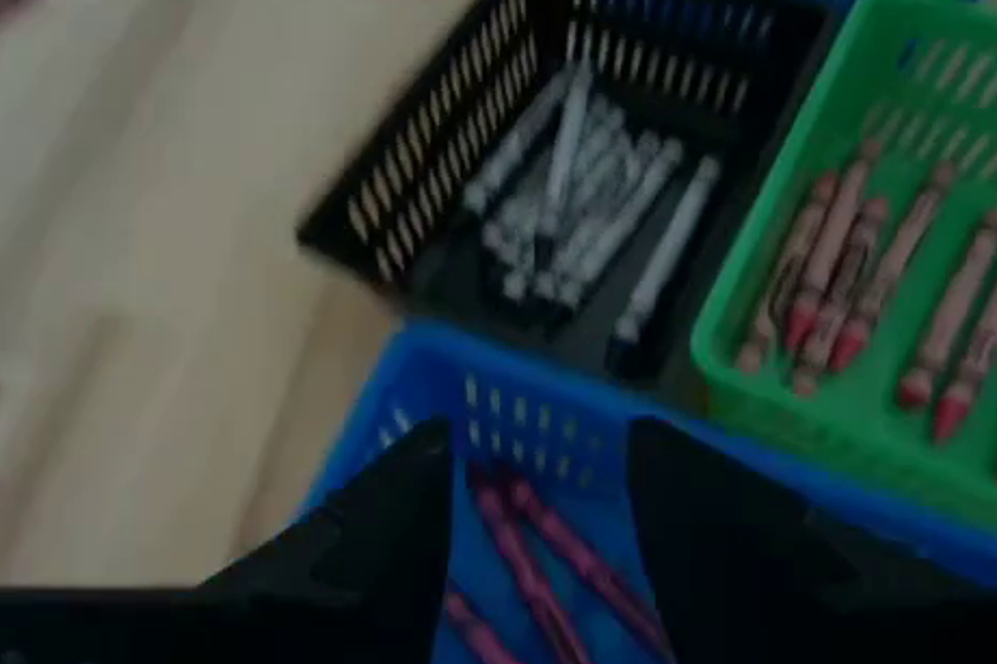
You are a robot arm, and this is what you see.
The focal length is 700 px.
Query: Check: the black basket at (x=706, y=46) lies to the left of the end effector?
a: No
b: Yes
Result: a
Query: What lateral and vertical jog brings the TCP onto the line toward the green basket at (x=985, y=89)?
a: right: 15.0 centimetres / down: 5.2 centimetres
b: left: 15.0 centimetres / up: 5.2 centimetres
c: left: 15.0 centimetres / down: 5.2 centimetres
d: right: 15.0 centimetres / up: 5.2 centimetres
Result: d
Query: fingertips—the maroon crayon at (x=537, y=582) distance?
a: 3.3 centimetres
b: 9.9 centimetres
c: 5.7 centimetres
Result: b
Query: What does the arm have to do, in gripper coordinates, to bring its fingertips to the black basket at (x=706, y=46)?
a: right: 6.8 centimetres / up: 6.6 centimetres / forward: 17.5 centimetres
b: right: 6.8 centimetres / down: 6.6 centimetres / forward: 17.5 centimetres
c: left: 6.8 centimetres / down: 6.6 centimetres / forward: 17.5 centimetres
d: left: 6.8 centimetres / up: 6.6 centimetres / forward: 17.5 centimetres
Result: a
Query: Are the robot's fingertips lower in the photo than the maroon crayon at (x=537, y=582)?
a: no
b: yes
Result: a
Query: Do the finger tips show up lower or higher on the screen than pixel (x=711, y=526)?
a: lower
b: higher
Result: b
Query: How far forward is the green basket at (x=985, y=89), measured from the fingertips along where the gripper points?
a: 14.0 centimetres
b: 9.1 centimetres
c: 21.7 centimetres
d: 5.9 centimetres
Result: a
